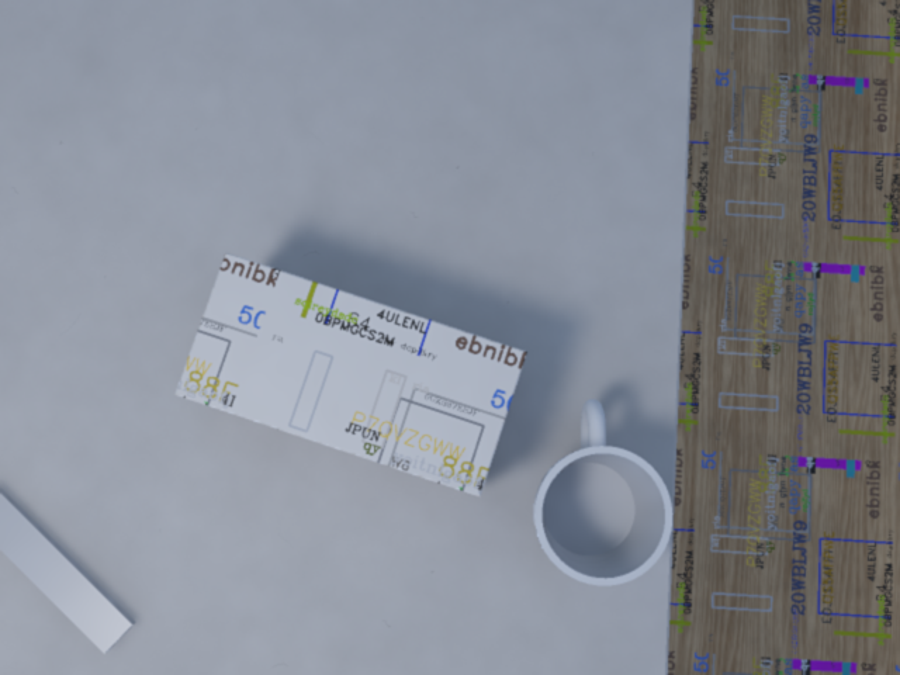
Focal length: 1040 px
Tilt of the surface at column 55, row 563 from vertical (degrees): 89
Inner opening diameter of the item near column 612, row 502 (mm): 69
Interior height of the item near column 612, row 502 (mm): 60
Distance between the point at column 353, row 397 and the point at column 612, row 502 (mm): 183
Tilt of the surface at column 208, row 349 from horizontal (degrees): 0
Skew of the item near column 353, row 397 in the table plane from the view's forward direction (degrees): 74
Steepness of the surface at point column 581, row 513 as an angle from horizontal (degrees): 0
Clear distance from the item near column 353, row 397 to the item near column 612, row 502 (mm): 31
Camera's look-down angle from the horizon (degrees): 84
